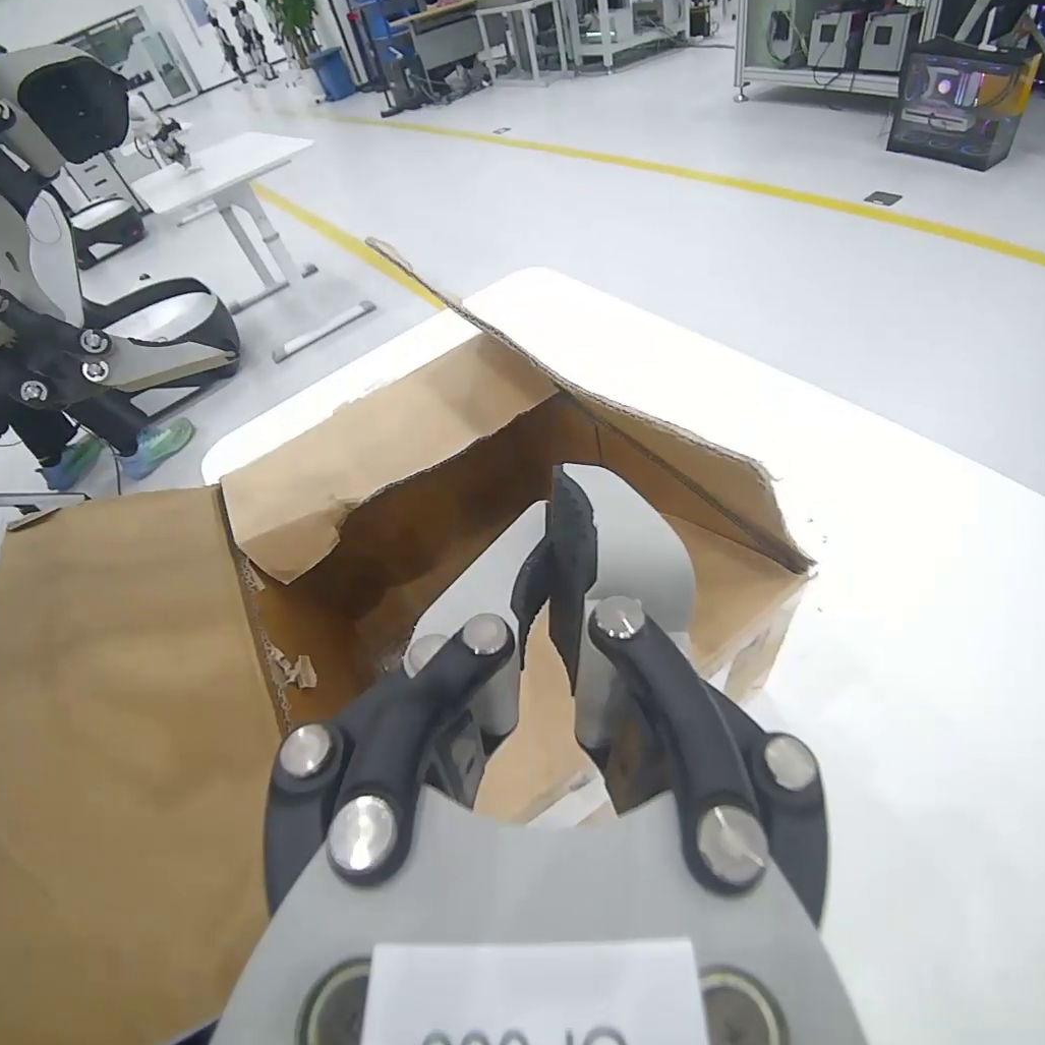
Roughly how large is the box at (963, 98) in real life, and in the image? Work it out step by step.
Real size ≈ 43.2 cm
Opposite edges: (949, 161), (975, 47)
Size in pixels = √((975 - 949)² + (161 - 47)²) = 117 px
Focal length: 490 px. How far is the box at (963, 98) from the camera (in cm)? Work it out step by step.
Depth = focal length · real size / size in pixels = 490 · 43.2 / 117 = 180.9 cm
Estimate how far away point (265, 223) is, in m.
1.683
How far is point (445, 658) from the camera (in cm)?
8.3
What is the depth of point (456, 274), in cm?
214.0
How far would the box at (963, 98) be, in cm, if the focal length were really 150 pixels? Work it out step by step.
Depth = focal length · real size / size in pixels = 150 · 43.2 / 117 = 55.4 cm
